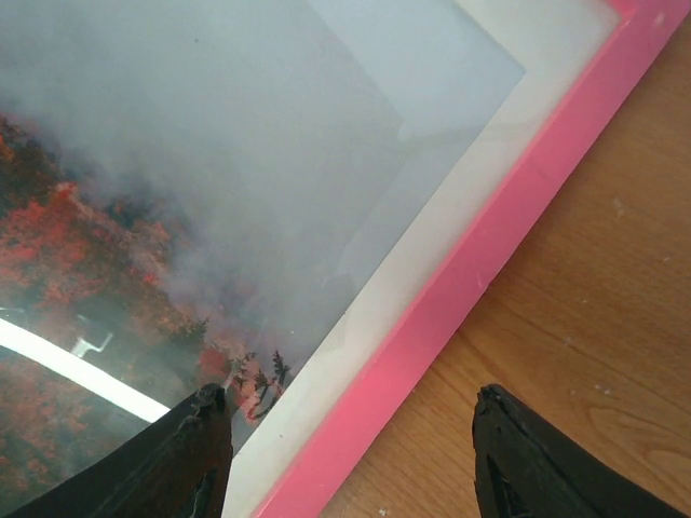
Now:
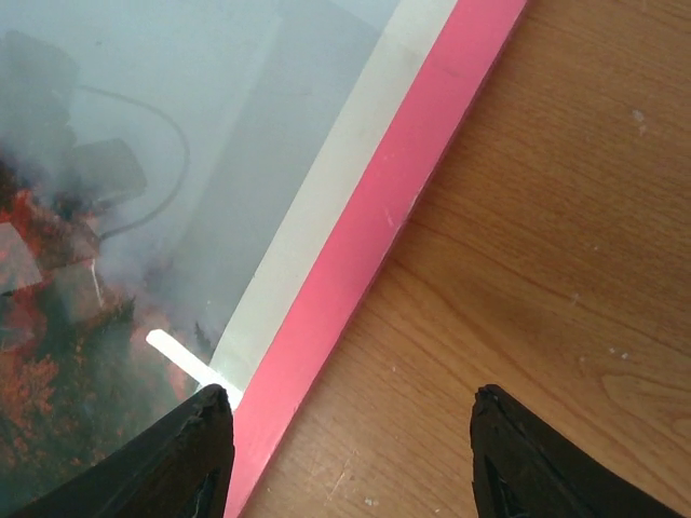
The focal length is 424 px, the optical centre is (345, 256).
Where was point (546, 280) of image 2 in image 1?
[544, 324]
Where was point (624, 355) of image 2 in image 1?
[607, 391]
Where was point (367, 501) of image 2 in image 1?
[381, 511]
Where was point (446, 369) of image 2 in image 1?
[458, 394]
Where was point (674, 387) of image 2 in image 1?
[647, 422]
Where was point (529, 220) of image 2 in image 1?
[532, 275]
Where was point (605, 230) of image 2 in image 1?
[591, 287]
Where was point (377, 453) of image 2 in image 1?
[393, 466]
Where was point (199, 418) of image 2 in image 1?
on the gripper
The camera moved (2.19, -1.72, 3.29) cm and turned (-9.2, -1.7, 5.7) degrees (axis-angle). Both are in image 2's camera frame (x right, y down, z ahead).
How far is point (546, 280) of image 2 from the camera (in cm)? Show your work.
In image 1: (544, 324)
Lens distortion: small
Without the rotation = (544, 324) rotated by (9.2, 1.7, -5.7) degrees = (560, 235)
Parallax in y = 235 - 280 = -45 px
Pixels from centre = 235 - 256 = -21 px
Depth = (focal length * move down - pixels from centre * move ahead) / parallax = (424 * (-1.72) - (-21) * 3.29) / (-45) = (-729.28 - (-69.09)) / (-45) = -660.19 / (-45) = 14.7 cm
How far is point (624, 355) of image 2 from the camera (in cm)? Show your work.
In image 1: (607, 391)
Lens distortion: small
Without the rotation = (607, 391) rotated by (9.2, 1.7, -5.7) degrees = (625, 294)
Parallax in y = 294 - 355 = -61 px
Pixels from centre = 294 - 256 = 38 px
Depth = (focal length * move down - pixels from centre * move ahead) / parallax = (424 * (-1.72) - 38 * 3.29) / (-61) = (-729.28 - 125.02) / (-61) = -854.3 / (-61) = 14.0 cm
